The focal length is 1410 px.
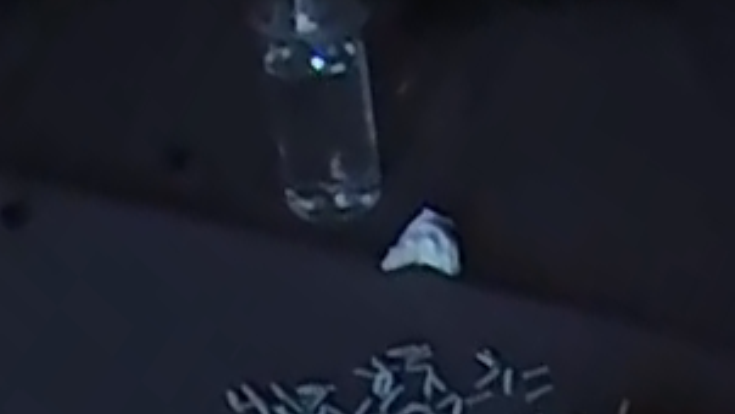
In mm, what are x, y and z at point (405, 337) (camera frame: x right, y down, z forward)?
(19, 65, 701)

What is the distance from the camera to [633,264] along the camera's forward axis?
0.990 metres

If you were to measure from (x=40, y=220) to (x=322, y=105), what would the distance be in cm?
18.6

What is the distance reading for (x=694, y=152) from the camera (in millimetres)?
941

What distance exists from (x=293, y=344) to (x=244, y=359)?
25 mm

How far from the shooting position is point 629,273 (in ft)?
3.258

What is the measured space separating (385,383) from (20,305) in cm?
23.2

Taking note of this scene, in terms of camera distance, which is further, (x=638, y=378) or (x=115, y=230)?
(x=115, y=230)

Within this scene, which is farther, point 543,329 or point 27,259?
point 27,259

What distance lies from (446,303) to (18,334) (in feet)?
0.747

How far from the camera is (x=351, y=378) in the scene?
67.6 centimetres

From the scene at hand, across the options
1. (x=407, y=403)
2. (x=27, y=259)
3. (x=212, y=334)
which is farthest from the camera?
(x=27, y=259)

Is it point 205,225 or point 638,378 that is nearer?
point 638,378

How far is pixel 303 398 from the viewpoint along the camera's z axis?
0.664m

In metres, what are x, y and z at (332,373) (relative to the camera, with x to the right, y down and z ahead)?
(-0.017, 0.081, 0.681)

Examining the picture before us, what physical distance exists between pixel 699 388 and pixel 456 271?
14.6 cm

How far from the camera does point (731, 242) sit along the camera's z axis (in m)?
0.932

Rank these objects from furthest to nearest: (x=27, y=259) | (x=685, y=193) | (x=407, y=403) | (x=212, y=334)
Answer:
1. (x=685, y=193)
2. (x=27, y=259)
3. (x=212, y=334)
4. (x=407, y=403)

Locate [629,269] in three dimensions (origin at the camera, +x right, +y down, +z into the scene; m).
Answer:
(0.186, 0.044, 0.993)

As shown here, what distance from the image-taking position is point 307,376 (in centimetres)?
68.7

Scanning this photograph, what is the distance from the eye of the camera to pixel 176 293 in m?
0.764

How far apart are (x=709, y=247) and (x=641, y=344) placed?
27.8 cm

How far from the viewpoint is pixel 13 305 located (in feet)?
2.560
